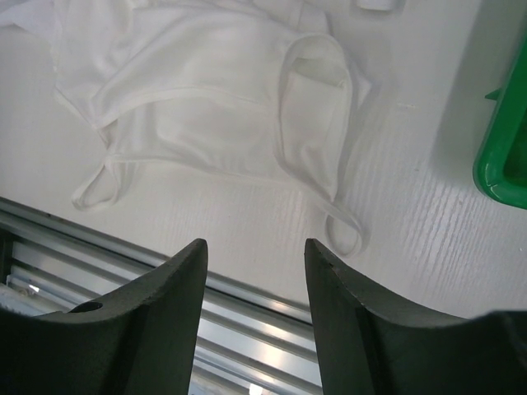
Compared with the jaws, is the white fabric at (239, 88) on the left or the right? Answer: Left
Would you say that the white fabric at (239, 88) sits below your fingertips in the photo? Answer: No
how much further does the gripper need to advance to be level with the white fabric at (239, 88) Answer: 6.3 inches
